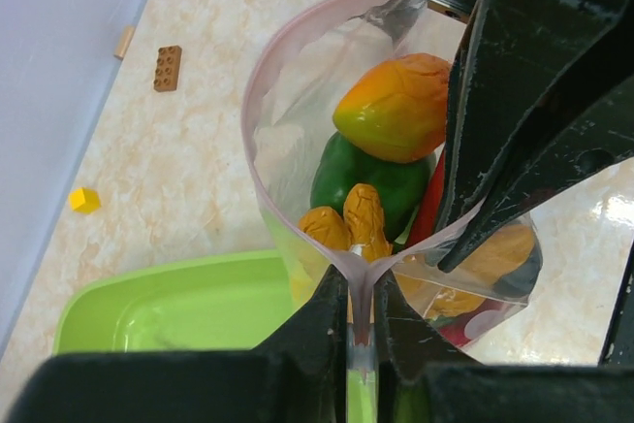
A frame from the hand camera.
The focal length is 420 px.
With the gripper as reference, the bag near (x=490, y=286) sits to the right.
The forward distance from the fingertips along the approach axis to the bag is 2.7cm.
